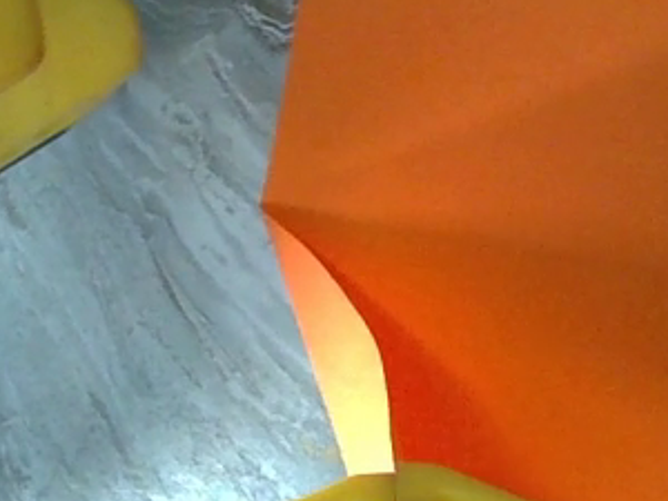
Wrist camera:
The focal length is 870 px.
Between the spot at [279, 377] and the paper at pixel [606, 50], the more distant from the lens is the spot at [279, 377].
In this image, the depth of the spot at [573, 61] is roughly 5 inches.
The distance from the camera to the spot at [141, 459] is 10 inches.
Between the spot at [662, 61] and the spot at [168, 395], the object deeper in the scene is the spot at [168, 395].
